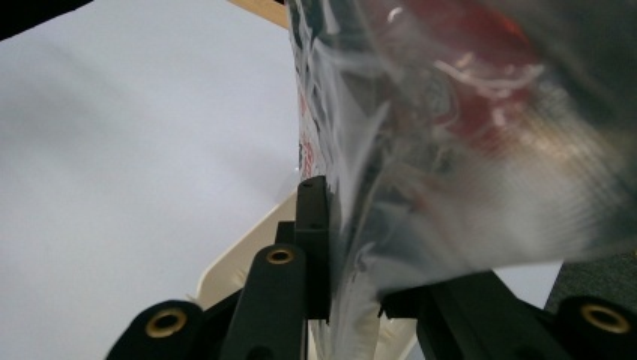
sensor-to-spot at pixel <452, 291> distance: 63 mm
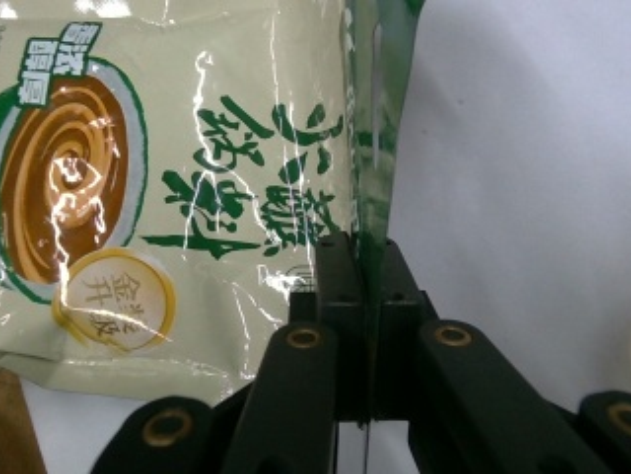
sensor-to-spot at pixel <383, 232> distance: 79 mm
